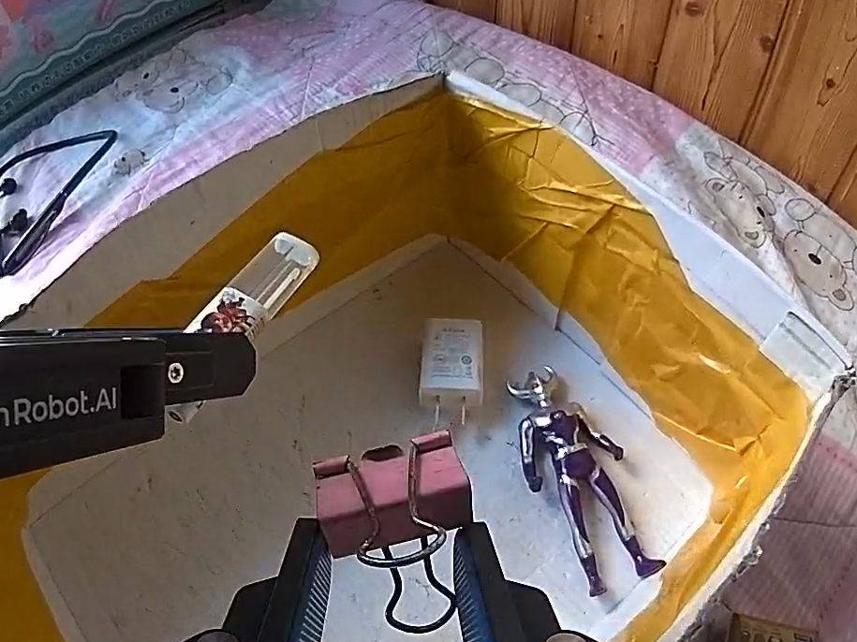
Operator: The white charger plug narrower than 7cm? (Y/N)
Robot: Y.
Operator: Compared with the pink binder clip, which side is the white foam box seen at (x=615, y=279) on in the image, left or right?
Robot: right
Operator: What is the depth of the pink binder clip relative to the white foam box seen at (x=615, y=279), as seen from the camera: farther or closer?
Robot: closer
Operator: Moving the white charger plug toward the white foam box seen at (x=615, y=279): is that a move to the left or to the right in this view?
Robot: right
Operator: The pink binder clip is fixed in place. Closer to the camera or farther from it: which way does the white charger plug have to go to reach it?
Robot: closer
Operator: To reach the pink binder clip in this image, which way should the white charger plug go vertically?
Robot: down
Operator: In the photo, compared with the white foam box seen at (x=615, y=279), is the pink binder clip down or up?
Robot: down
